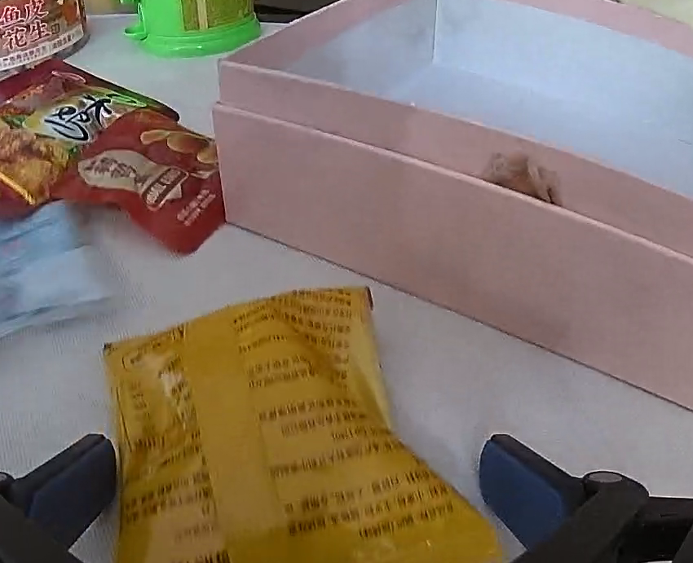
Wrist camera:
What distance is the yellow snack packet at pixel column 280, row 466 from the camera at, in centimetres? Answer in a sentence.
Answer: The yellow snack packet at pixel column 280, row 466 appears at a camera distance of 12.4 cm.
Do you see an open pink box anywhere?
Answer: Yes.
